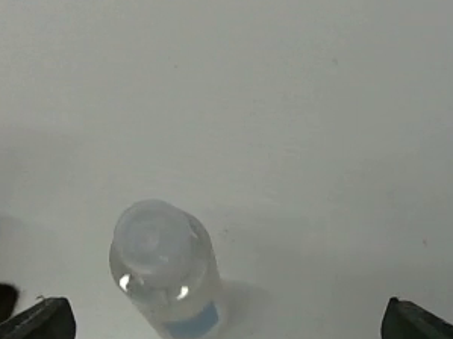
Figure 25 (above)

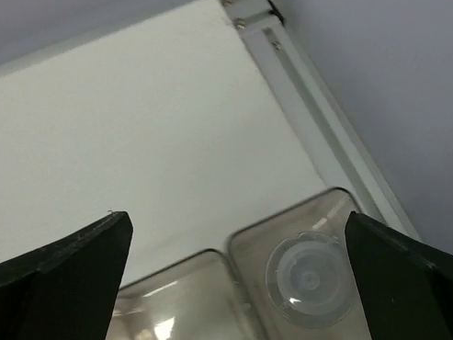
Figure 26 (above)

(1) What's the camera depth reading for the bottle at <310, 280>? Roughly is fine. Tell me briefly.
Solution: Looks like 238 mm.
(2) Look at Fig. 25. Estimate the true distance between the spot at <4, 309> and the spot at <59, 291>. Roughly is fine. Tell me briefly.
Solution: They're about 30 mm apart.
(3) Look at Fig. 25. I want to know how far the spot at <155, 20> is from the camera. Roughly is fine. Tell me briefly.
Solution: 399 mm or so.
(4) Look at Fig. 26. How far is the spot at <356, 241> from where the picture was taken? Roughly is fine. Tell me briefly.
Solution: The spot at <356, 241> sits about 134 mm away.
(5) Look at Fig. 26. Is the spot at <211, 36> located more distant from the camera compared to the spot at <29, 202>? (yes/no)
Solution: Yes.
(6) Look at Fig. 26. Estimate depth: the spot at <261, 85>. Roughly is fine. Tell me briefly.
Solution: Maybe 298 mm.
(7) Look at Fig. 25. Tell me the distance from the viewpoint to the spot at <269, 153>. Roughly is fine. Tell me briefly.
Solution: Looks like 350 mm.
